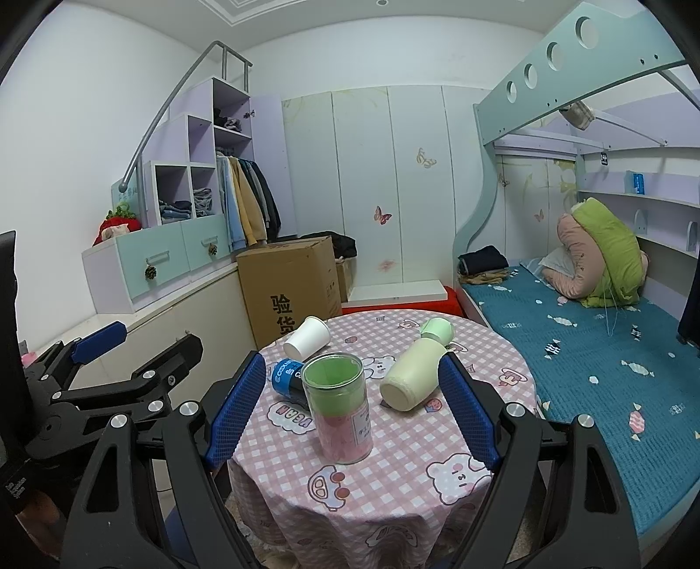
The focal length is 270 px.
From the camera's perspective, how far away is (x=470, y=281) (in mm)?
1580

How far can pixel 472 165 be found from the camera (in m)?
1.613

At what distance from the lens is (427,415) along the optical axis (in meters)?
0.348

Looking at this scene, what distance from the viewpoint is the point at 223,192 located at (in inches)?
52.99

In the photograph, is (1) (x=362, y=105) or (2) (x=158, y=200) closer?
(2) (x=158, y=200)

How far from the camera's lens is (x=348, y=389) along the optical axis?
0.827 ft

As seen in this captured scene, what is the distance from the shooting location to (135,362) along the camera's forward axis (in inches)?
25.43

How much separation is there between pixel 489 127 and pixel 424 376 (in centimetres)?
167.1

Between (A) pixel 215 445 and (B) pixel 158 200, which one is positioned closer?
(A) pixel 215 445

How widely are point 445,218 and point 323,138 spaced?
101.3 centimetres

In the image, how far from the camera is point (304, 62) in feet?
4.944

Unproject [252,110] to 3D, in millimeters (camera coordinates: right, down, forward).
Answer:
(-712, -1277, 1591)

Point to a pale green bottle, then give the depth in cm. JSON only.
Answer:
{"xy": [418, 368], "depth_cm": 36.1}

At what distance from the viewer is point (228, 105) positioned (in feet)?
5.155

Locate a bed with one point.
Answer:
(591,372)

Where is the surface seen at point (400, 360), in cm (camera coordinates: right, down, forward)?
(7.6, 11.2, 38.9)

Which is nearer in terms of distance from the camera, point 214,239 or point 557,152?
point 214,239

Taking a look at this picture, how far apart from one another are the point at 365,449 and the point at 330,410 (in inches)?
3.34

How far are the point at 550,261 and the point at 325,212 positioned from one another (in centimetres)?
156.2
